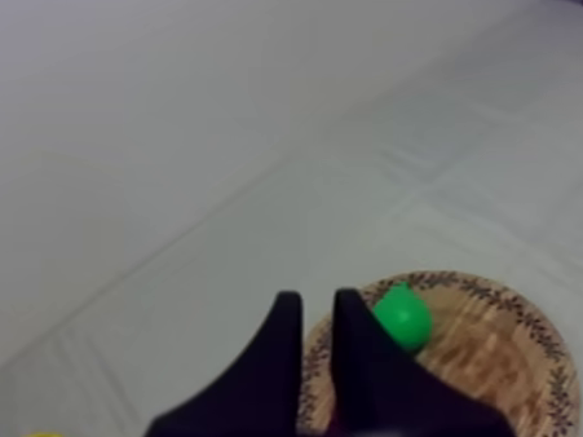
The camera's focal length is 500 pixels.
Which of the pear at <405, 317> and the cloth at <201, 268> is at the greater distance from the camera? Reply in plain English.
As for the pear at <405, 317> and the cloth at <201, 268>, the farther away is the cloth.
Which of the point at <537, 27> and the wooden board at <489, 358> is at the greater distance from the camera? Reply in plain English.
As for the point at <537, 27> and the wooden board at <489, 358>, the farther away is the point at <537, 27>.
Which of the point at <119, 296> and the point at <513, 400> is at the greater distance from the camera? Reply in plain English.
As for the point at <119, 296> and the point at <513, 400>, the farther away is the point at <119, 296>.
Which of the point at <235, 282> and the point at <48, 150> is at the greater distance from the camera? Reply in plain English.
As for the point at <235, 282> and the point at <48, 150>, the farther away is the point at <235, 282>.
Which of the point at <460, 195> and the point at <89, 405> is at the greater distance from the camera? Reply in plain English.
As for the point at <460, 195> and the point at <89, 405>, the farther away is the point at <460, 195>.
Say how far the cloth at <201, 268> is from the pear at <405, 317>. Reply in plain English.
distance from the cloth at <201, 268> to the pear at <405, 317> is roughly 0.33 meters
